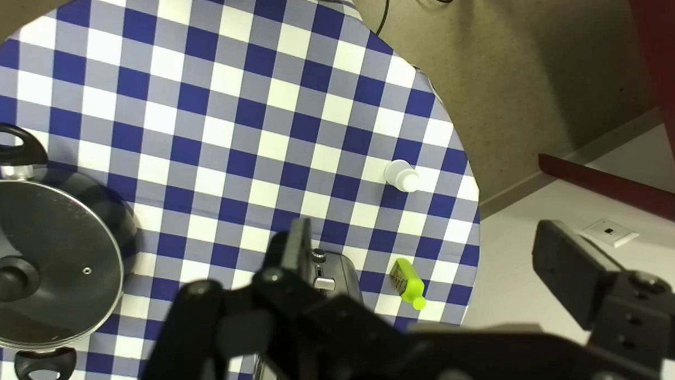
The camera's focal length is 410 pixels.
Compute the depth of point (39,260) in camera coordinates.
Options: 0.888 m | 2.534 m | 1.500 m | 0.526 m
0.526 m
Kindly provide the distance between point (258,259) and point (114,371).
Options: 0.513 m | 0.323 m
0.323 m
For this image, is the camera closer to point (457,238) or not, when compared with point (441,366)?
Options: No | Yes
No
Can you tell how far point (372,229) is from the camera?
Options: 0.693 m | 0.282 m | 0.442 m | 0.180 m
0.693 m
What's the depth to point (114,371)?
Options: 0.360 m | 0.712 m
0.712 m
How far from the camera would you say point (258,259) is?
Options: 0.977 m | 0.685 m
0.685 m
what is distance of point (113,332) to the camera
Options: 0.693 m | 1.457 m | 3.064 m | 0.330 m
0.693 m
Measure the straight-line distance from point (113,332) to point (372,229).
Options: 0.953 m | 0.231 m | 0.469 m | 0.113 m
0.469 m
